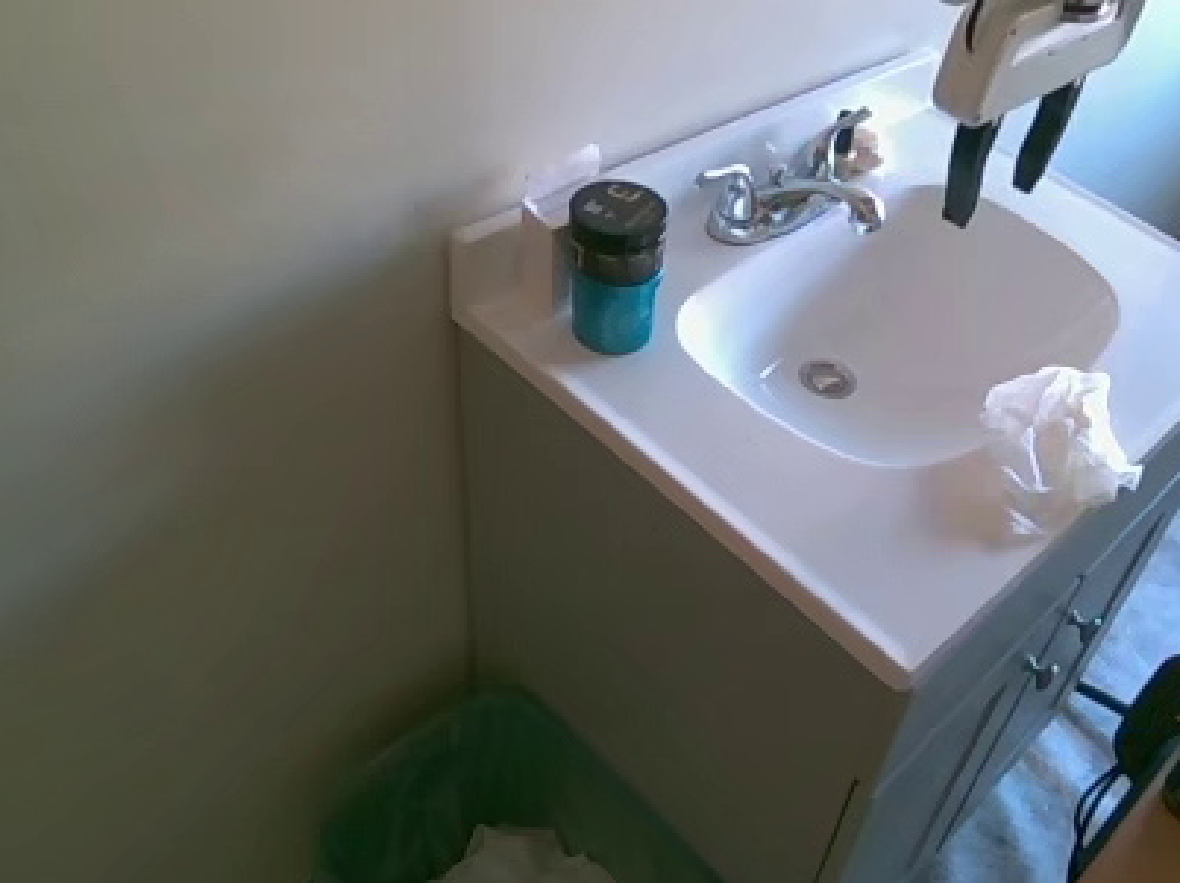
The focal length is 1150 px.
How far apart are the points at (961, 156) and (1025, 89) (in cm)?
6.3
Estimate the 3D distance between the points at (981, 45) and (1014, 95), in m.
0.058
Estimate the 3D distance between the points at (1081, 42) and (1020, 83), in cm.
7.1
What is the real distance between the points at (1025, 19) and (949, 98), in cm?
6.4
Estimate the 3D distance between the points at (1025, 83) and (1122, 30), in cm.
12.1
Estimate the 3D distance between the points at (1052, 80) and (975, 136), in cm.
6.5
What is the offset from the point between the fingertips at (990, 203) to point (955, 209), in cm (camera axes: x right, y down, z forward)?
-3.3, 1.0, -3.6
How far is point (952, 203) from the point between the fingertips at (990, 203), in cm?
5.2
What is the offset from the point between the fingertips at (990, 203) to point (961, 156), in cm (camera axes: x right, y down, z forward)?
-3.5, -2.1, -6.8
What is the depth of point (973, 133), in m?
0.769
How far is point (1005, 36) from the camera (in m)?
0.692
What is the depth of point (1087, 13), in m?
0.730
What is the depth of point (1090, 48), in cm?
78.9
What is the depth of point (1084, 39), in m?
0.775
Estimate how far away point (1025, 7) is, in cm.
69.6
